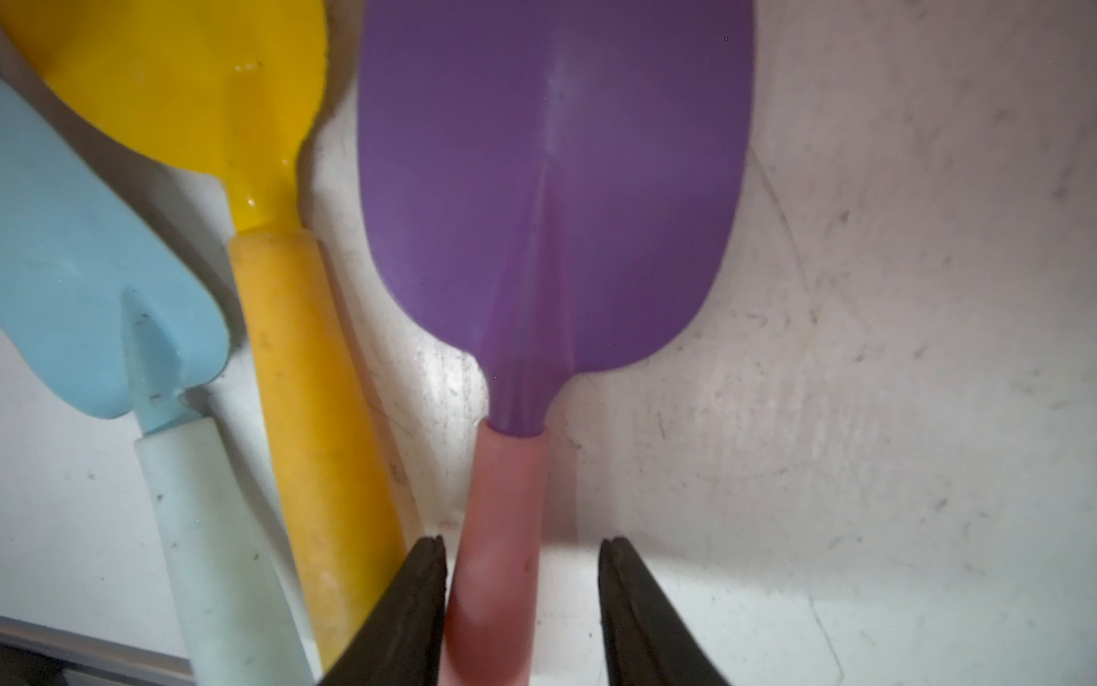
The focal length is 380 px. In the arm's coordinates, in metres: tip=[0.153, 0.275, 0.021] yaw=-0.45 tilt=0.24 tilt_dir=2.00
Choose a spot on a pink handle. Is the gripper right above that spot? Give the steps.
Pink handle: at (499, 534)
Where the gripper would land: (533, 561)
Offset right in the image ≈ -0.005 m
Offset up in the image ≈ 0.015 m
Image right, in the arm's axes = (cos(yaw), sin(yaw)) = (cos(-0.45), sin(-0.45)) = (0.900, -0.435)
Image up, in the arm's axes = (-sin(yaw), cos(yaw)) = (0.435, 0.900)
Move = offset right * image right + offset up * image up = -0.005 * (0.900, -0.435) + 0.015 * (0.435, 0.900) = (0.002, 0.016) m
New position = tip + move = (0.153, 0.275) + (0.002, 0.016) = (0.155, 0.291) m
Length of the move = sqrt(0.002^2 + 0.016^2) = 0.016 m
Lined up (within 0.02 m)? 0.016 < 0.02, so yes
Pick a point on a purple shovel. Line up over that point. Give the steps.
Purple shovel: at (552, 178)
Where the gripper would land: (533, 561)
Offset right in the image ≈ 0.002 m
Offset up in the image ≈ 0.082 m
Image right, in the arm's axes = (cos(yaw), sin(yaw)) = (cos(-0.45), sin(-0.45)) = (0.900, -0.435)
Image up, in the arm's axes = (-sin(yaw), cos(yaw)) = (0.435, 0.900)
Move = offset right * image right + offset up * image up = 0.002 * (0.900, -0.435) + 0.082 * (0.435, 0.900) = (0.037, 0.073) m
New position = tip + move = (0.153, 0.275) + (0.037, 0.073) = (0.190, 0.348) m
Length of the move = sqrt(0.037^2 + 0.073^2) = 0.082 m
Lined up already (within 0.02 m)? 0.082 >= 0.02, so no
